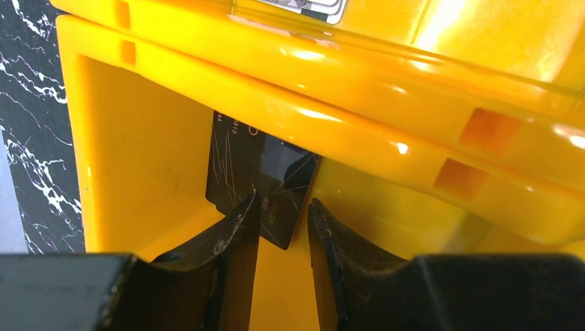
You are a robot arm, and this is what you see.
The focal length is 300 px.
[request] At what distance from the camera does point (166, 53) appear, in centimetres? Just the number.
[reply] 7.4
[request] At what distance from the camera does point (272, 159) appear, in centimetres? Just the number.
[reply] 15.8
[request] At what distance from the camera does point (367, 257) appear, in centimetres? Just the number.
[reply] 7.6
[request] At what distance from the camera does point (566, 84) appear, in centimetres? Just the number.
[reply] 9.4
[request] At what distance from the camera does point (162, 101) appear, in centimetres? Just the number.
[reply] 12.8
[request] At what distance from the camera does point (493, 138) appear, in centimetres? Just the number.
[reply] 4.8
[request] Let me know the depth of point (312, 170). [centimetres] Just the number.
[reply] 15.0
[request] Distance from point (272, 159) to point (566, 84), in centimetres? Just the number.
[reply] 11.8
